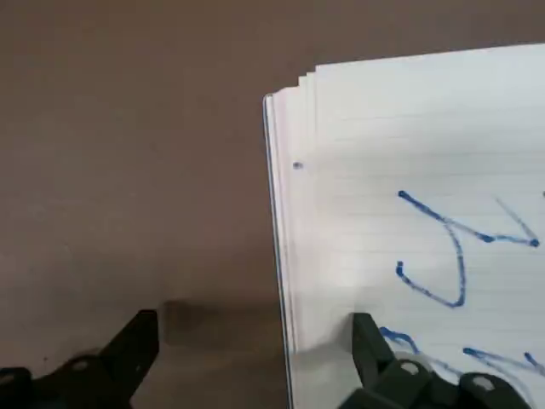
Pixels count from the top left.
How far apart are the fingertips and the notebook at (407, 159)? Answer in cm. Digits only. 9.7
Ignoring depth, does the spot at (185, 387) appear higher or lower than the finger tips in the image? lower
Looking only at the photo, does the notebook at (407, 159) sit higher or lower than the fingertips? higher
